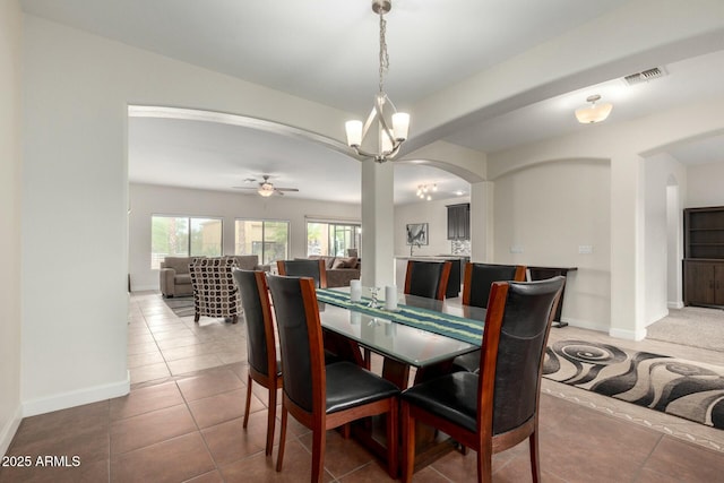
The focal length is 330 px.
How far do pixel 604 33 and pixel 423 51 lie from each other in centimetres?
120

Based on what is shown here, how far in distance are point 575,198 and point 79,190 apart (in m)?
5.48

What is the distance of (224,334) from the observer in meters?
4.19

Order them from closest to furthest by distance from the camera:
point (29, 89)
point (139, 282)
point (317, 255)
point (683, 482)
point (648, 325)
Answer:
point (683, 482) < point (29, 89) < point (648, 325) < point (139, 282) < point (317, 255)

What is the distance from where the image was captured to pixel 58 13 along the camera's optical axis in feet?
7.19

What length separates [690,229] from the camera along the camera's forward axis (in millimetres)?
6043

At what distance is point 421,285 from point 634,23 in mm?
2293

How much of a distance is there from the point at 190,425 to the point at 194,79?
2.67 metres

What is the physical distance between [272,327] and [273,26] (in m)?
2.05

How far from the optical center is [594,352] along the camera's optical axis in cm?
346

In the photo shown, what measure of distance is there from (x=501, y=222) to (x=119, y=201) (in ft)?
16.6

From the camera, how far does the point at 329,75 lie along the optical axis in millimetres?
2945

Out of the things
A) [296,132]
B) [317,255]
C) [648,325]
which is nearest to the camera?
[296,132]

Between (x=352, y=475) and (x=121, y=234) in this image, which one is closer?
(x=352, y=475)

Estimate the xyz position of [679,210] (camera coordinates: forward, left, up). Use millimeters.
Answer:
(5918, -5715, 550)

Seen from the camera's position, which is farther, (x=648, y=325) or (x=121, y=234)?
(x=648, y=325)

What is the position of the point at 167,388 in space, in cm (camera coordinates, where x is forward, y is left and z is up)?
(261, 154, -117)

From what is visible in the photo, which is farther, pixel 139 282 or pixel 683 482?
pixel 139 282

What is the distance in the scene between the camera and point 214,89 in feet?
9.52

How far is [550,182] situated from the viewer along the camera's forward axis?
4832 mm

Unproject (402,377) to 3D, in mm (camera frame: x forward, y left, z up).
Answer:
(1834, -224, -758)

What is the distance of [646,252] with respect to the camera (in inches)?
175

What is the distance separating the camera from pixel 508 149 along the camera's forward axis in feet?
16.6
